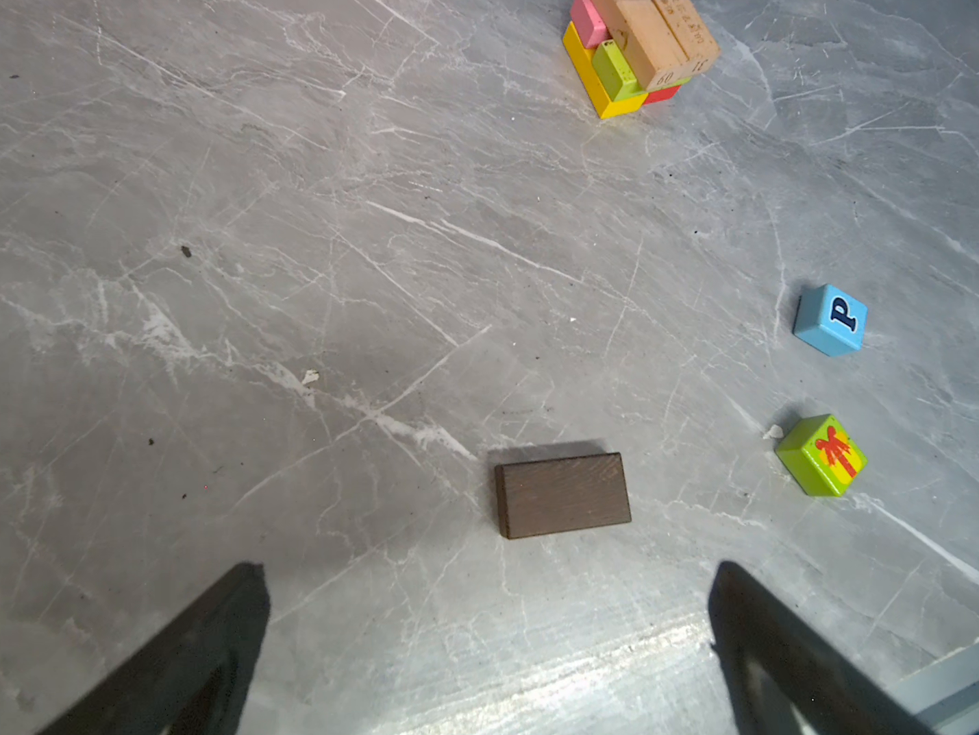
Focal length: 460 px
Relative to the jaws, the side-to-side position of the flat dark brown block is 3 centimetres to the right.
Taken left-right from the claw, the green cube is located 17 centimetres to the right.
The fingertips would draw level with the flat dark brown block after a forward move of 9 centimetres.
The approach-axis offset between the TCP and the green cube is 12 centimetres.
